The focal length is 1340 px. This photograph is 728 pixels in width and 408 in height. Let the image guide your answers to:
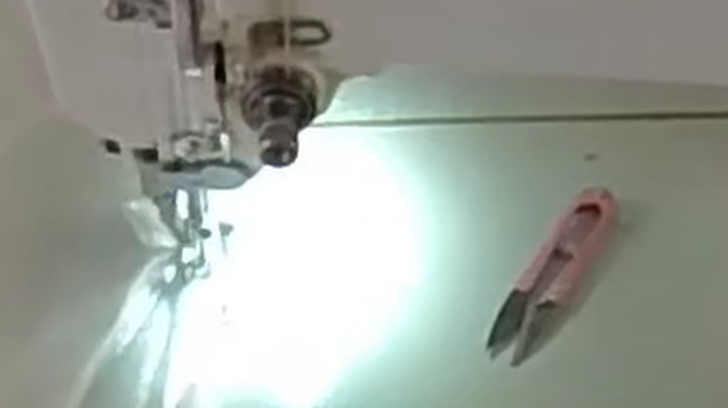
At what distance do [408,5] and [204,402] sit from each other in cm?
16.7

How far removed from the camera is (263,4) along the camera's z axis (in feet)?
1.404

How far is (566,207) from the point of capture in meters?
0.581

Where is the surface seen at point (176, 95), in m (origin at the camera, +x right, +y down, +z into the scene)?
(-0.064, -0.037, 0.460)

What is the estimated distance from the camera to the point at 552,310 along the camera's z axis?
1.773 ft

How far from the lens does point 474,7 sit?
432 millimetres

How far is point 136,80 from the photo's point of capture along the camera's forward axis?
1.470 ft

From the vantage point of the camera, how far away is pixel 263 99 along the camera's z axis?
0.446m

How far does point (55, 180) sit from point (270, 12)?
0.638 feet

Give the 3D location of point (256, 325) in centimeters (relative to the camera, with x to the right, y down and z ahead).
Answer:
(-4.6, 5.2, 57.2)

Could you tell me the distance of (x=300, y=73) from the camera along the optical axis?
1.460 ft

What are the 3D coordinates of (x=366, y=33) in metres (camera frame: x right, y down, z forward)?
(0.001, -0.055, 0.438)

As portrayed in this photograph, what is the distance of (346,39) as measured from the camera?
0.439 m

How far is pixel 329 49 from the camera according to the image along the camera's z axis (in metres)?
0.442

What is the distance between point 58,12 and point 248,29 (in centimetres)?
6.0

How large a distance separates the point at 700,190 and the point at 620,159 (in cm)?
3.8
